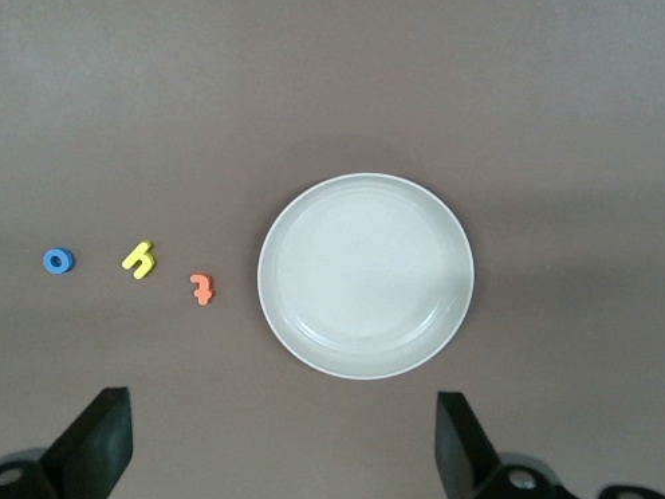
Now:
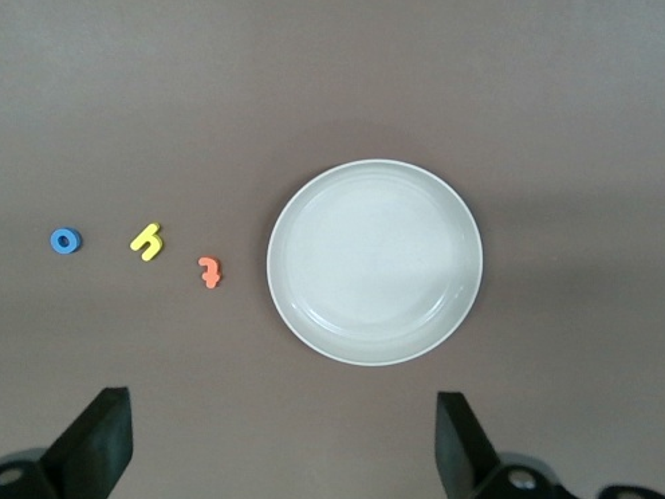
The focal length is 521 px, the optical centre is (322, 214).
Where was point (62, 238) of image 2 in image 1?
[54, 258]
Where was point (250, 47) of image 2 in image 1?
[235, 65]
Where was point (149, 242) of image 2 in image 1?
[141, 260]
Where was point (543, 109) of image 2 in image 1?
[530, 118]
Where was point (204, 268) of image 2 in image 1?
[196, 285]
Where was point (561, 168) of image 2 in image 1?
[550, 176]
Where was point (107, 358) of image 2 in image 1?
[103, 377]
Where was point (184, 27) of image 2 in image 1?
[170, 47]
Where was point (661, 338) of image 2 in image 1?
[658, 345]
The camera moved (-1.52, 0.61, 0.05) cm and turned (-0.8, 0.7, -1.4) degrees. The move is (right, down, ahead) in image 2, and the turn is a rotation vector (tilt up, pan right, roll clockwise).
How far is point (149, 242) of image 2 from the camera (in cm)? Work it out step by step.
In image 1: (141, 260)
Lens distortion: small
Without the rotation = (141, 260) rotated by (0.8, -0.7, 1.4) degrees = (133, 248)
Parallax in x = 133 − 149 = -16 px
Pixels from centre = 133 − 322 = -189 px
Depth = (focal length × move right − pixels from centre × move ahead) ÷ parallax = (521 × (-1.52) − (-189) × 0.05) ÷ (-16) = (-791.92 − (-9.45)) ÷ (-16) = -782.47 ÷ (-16) = 48.9 cm
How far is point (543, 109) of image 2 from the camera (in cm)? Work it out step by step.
In image 1: (530, 118)
Lens distortion: small
Without the rotation = (530, 118) rotated by (0.8, -0.7, 1.4) degrees = (526, 116)
Parallax in x = 526 − 543 = -17 px
Pixels from centre = 526 − 322 = 204 px
Depth = (focal length × move right − pixels from centre × move ahead) ÷ parallax = (521 × (-1.52) − 204 × 0.05) ÷ (-17) = (-791.92 − 10.2) ÷ (-17) = -802.12 ÷ (-17) = 47.2 cm
